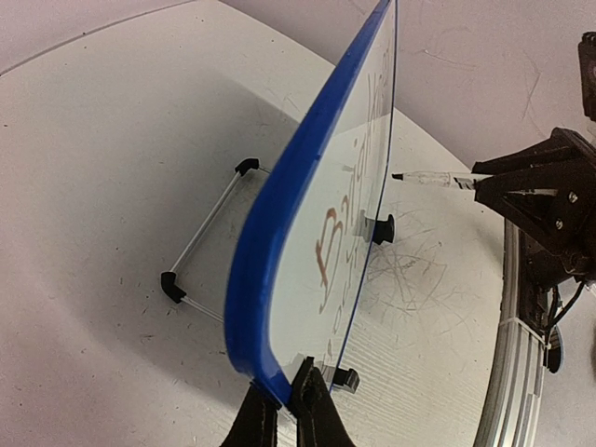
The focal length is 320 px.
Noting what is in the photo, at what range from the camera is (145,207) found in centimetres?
25.6

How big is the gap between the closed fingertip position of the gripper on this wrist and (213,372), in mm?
141

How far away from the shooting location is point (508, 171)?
15.9 cm

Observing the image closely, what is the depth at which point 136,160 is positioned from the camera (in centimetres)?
27.6

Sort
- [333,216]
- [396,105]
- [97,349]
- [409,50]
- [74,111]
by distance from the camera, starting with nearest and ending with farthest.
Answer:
[333,216]
[97,349]
[74,111]
[409,50]
[396,105]

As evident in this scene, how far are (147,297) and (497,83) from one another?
57.3 centimetres

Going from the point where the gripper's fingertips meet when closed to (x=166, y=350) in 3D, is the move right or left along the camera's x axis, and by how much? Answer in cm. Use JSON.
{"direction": "left", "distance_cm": 9.0}

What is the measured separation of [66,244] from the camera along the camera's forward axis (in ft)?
0.694

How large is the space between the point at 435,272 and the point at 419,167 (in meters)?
0.172

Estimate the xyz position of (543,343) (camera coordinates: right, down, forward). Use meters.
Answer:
(0.373, 0.184, 0.338)

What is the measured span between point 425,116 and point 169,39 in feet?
1.475

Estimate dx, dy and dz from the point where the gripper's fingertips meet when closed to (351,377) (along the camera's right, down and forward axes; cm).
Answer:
(4.7, 7.2, 12.8)

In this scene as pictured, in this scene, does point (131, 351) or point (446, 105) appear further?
point (446, 105)

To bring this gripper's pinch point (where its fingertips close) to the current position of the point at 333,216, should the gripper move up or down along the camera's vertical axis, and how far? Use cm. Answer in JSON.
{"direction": "up", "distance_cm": 5.2}

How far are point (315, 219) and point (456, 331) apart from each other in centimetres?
33.1

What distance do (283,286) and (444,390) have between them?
313 millimetres

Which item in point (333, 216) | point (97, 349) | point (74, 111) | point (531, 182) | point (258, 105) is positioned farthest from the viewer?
point (258, 105)

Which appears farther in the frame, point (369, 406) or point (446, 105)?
point (446, 105)

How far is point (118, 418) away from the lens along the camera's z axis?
164 millimetres

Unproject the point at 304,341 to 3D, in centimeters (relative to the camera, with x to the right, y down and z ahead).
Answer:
(0.4, 3.2, 7.8)

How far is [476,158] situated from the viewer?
514 mm

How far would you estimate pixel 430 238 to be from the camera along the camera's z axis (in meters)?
0.369

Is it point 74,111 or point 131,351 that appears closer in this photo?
point 131,351

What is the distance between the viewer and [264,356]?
46mm

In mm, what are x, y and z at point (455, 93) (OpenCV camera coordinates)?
(286, -214, 468)

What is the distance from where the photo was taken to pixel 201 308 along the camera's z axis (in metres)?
0.229

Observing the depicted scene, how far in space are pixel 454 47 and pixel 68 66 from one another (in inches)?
22.60
